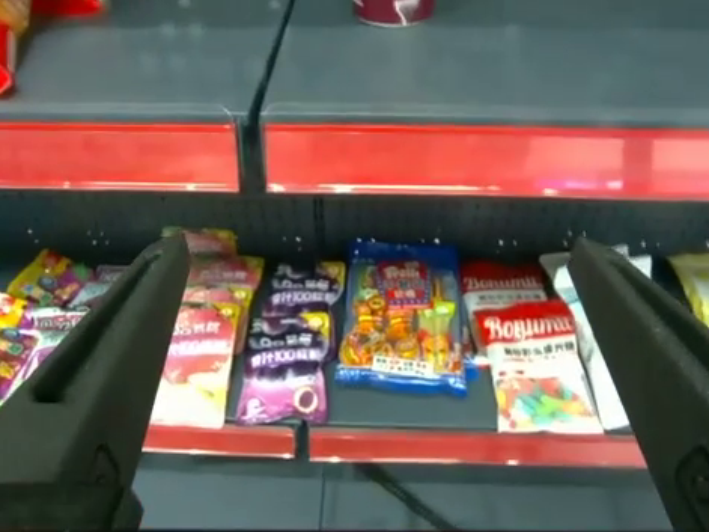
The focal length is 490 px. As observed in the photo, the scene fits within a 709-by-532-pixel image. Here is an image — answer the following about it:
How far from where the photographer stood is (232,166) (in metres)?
0.298

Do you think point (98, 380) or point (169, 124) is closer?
point (98, 380)

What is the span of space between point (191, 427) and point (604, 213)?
0.623 metres

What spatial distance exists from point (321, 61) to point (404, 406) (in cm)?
41.1

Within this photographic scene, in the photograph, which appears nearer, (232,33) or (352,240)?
(232,33)

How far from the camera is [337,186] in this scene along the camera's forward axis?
0.297 m

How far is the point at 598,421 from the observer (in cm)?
58.6

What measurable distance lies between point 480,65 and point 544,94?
2.04 inches

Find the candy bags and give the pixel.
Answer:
(390, 321)

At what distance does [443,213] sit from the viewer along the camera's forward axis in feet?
2.322

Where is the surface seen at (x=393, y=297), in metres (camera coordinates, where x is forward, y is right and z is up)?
(0.668, 0.052, -0.044)

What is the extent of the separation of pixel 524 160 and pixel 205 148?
7.44 inches

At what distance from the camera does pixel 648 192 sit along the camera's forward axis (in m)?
0.296

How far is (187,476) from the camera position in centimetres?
90.2

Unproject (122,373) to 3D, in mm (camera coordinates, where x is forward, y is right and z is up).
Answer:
(87, -42, -19)

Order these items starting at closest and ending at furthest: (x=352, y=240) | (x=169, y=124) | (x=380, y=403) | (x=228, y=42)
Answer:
(x=169, y=124)
(x=228, y=42)
(x=380, y=403)
(x=352, y=240)

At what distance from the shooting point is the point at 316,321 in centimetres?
66.1

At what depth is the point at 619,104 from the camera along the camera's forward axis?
0.292m
